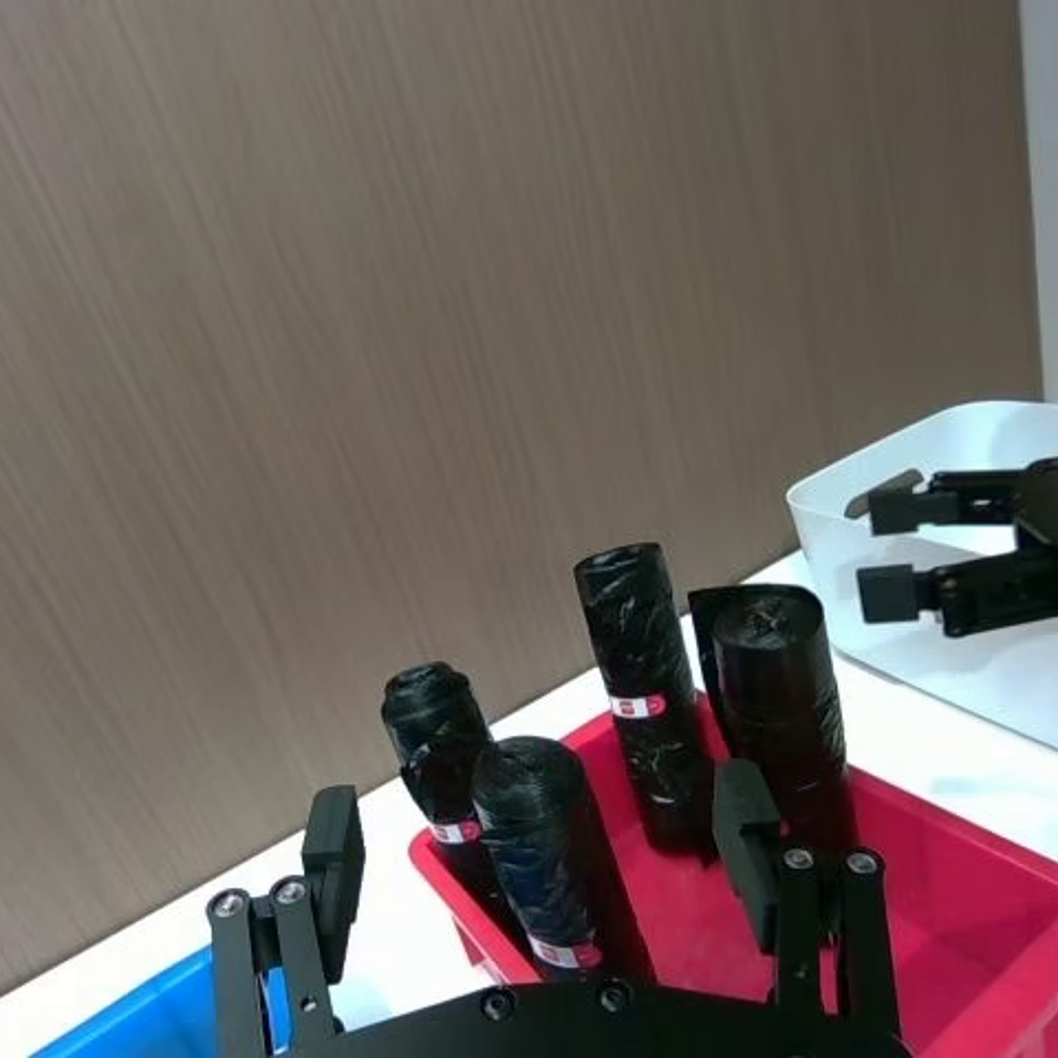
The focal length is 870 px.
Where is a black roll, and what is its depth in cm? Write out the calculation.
Pixel: (545, 836)
Edge pixels: (504, 885), (610, 848)
Size in the image = sqrt((610 - 504)^2 + (885 - 848)^2) = 112 px
Actual size ≈ 4.1 cm
Distance = focal length * actual size / size in the image = 870 * 4.1 / 112 = 31.8 cm
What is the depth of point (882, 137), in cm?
70.6
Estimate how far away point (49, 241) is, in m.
0.461
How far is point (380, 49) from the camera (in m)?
0.518
